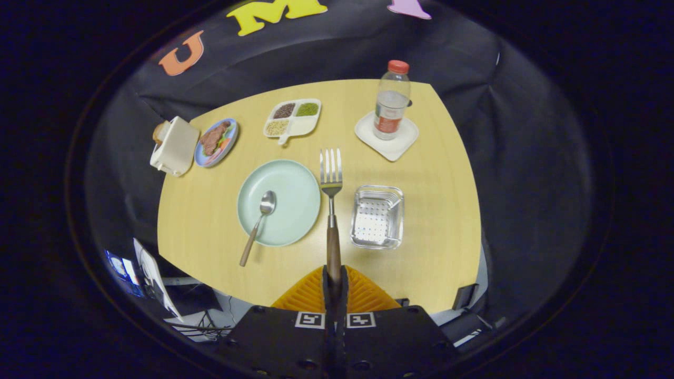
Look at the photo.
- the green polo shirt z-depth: No green polo shirt in view.
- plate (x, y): 295,185
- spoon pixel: 259,221
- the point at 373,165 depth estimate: 36.5 centimeters.
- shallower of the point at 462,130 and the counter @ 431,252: The counter @ 431,252.
